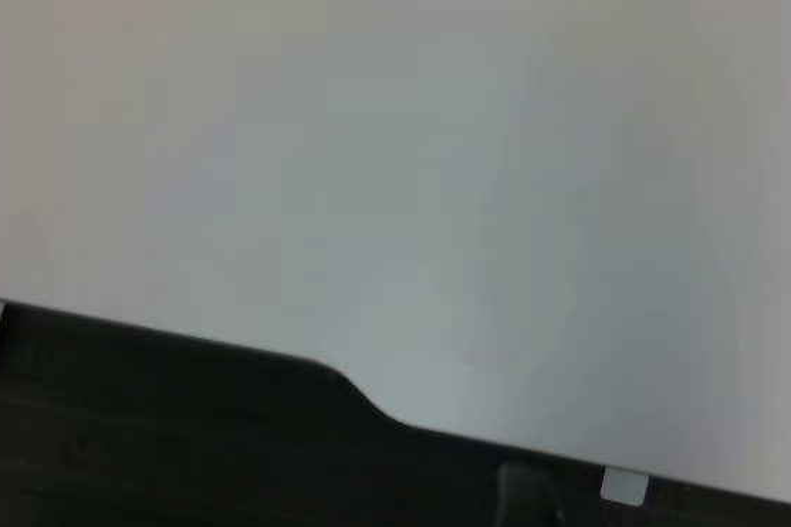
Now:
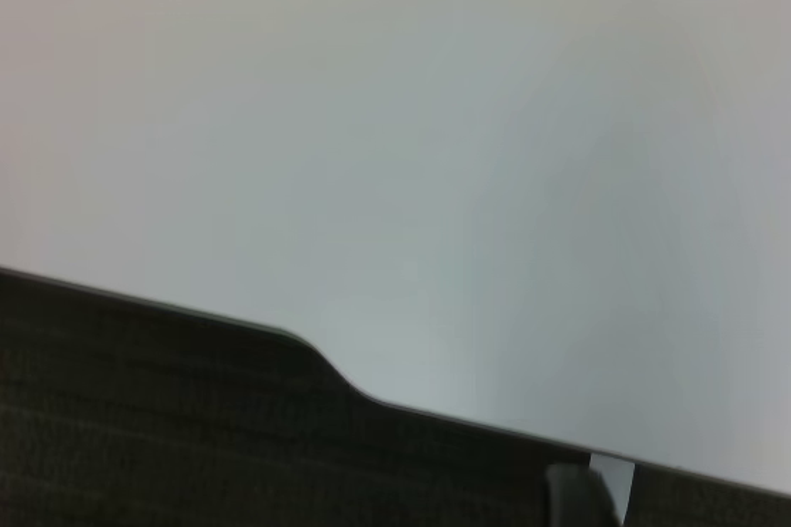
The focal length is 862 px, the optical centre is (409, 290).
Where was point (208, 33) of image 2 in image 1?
[232, 74]
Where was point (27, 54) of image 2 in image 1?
[63, 100]
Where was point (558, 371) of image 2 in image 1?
[573, 392]
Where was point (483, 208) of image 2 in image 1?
[498, 236]
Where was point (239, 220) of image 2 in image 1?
[268, 255]
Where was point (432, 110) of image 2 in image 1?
[447, 142]
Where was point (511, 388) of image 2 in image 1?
[529, 409]
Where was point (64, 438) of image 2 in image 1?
[99, 431]
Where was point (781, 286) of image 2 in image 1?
[784, 305]
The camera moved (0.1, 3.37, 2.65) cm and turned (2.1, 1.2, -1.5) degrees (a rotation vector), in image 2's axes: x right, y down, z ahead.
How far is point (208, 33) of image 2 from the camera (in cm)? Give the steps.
Same point in image 1: (232, 74)
Lens distortion: small
Corrected for the turn = (232, 74) rotated by (-2.1, -1.2, 1.5) degrees = (220, 102)
Shift in y = 102 - 33 = 69 px
Pixels from centre = 102 - 290 = -188 px
Depth = (focal length × move down - pixels from centre × move ahead) / shift = (862 × 3.37 - (-188) × 2.65) / 69 = (2904.94 - (-498.2)) / 69 = 3403.14 / 69 = 49.3 cm
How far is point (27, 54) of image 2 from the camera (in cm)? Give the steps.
Same point in image 1: (63, 100)
Lens distortion: small
Corrected for the turn = (63, 100) rotated by (-2.1, -1.2, 1.5) degrees = (49, 122)
Shift in y = 122 - 54 = 68 px
Pixels from centre = 122 - 290 = -168 px
Depth = (focal length × move down - pixels from centre × move ahead) / shift = (862 × 3.37 - (-168) × 2.65) / 68 = (2904.94 - (-445.2)) / 68 = 3350.14 / 68 = 49.3 cm
